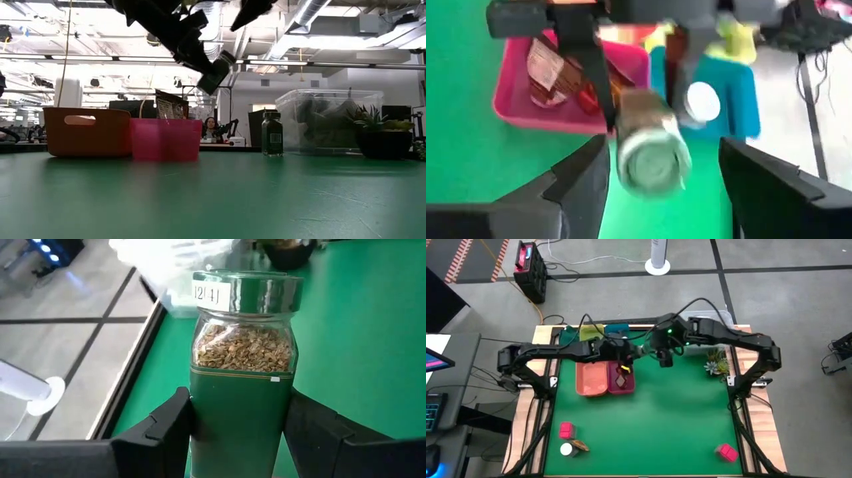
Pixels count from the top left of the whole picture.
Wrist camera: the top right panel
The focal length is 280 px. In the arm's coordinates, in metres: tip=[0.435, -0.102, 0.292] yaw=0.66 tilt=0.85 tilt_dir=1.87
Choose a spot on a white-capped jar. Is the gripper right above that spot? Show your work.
White-capped jar: at (703, 101)
Where the gripper would land: (629, 167)
Error right in the picture ≈ 0.136 m
Error up in the picture ≈ 0.111 m
Picture right, in the arm's axes = (cos(yaw), sin(yaw)) = (cos(0.66), sin(0.66)) = (0.790, 0.613)
Picture up, in the arm's axes = (-sin(yaw), cos(yaw)) = (-0.613, 0.790)
Move = error right × picture right + error up × picture up = 0.136 × (0.790, 0.613) + 0.111 × (-0.613, 0.790) = (0.039, 0.171) m
Goal = tip + move = (0.435, -0.102) + (0.039, 0.171) = (0.474, 0.069) m
Length of the move = √(0.039² + 0.171²) = 0.175 m
Lined up (within 0.02 m)? 0.175 ≥ 0.02, so no
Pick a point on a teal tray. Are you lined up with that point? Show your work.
Teal tray: at (744, 106)
Where the gripper would land: (629, 167)
Error right in the picture ≈ 0.266 m
Error up in the picture ≈ 0.150 m
Picture right, in the arm's axes = (cos(yaw), sin(yaw)) = (cos(0.66), sin(0.66)) = (0.790, 0.613)
Picture up, in the arm's axes = (-sin(yaw), cos(yaw)) = (-0.613, 0.790)
Move = error right × picture right + error up × picture up = 0.266 × (0.790, 0.613) + 0.150 × (-0.613, 0.790) = (0.118, 0.282) m
Goal = tip + move = (0.435, -0.102) + (0.118, 0.282) = (0.553, 0.180) m
Length of the move = √(0.118² + 0.282²) = 0.306 m
Lined up (within 0.02 m)? 0.306 ≥ 0.02, so no
